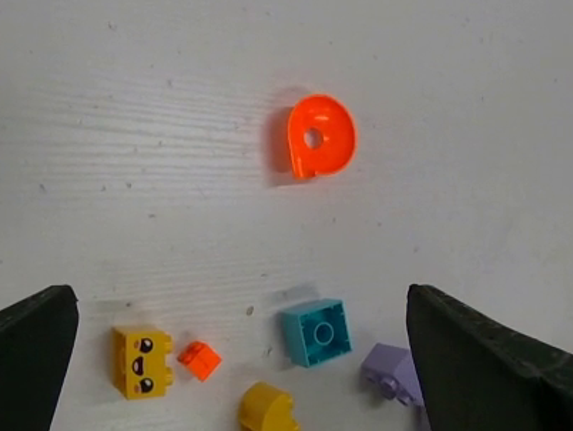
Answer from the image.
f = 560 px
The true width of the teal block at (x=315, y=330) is 4 centimeters.
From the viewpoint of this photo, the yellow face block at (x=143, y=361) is 27 centimeters away.
